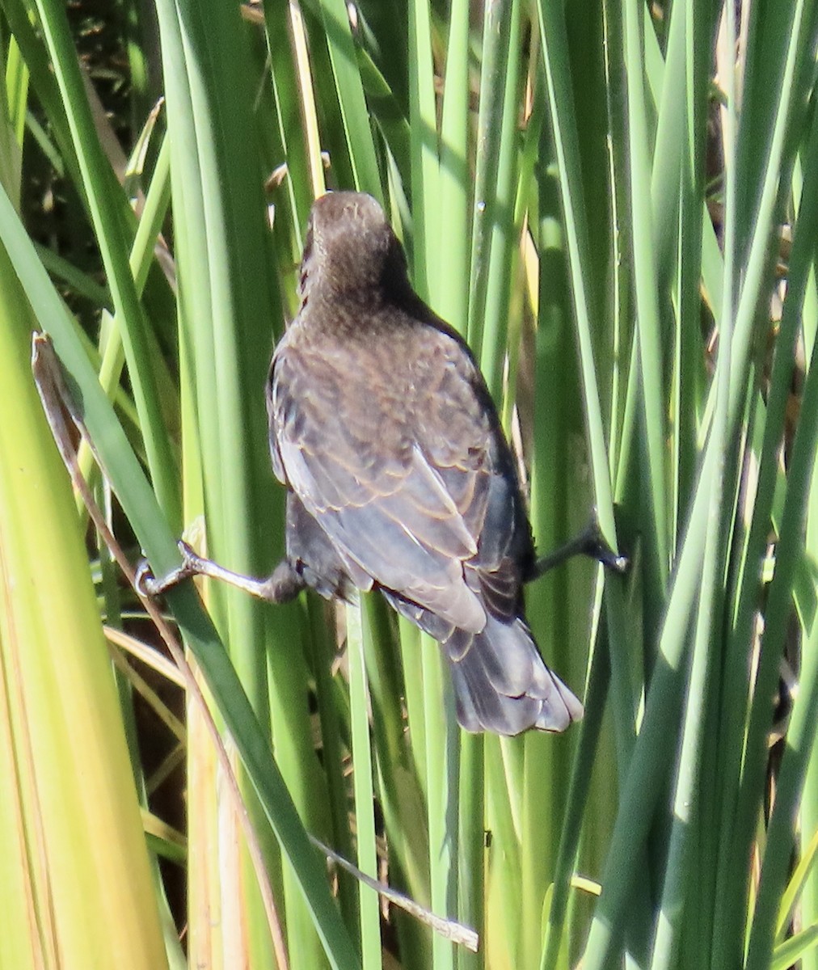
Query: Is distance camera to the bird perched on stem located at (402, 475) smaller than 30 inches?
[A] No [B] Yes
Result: B
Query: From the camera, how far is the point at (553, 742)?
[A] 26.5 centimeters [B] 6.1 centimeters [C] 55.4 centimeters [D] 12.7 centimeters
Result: C
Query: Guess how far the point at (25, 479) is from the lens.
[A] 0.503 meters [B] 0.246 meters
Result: A
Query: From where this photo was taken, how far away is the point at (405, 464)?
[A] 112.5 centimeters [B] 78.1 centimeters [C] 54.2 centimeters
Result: C
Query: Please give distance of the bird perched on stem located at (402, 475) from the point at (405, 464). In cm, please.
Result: 0.5 centimeters.
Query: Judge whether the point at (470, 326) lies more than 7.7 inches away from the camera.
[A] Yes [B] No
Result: A
